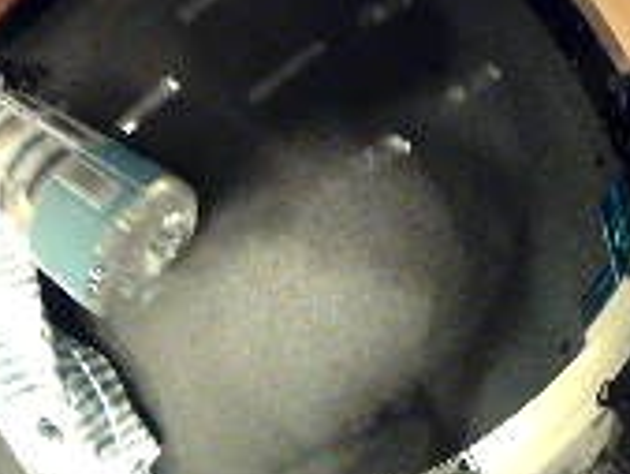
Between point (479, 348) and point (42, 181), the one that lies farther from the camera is point (479, 348).
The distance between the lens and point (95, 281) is 8 centimeters.
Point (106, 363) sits 15 centimeters from the camera.
